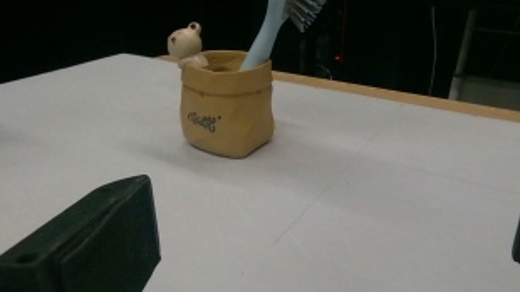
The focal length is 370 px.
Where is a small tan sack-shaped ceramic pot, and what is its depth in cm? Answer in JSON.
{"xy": [225, 108], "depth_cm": 29.4}
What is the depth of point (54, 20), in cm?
111.1
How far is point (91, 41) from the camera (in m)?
1.227
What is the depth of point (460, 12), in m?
1.510
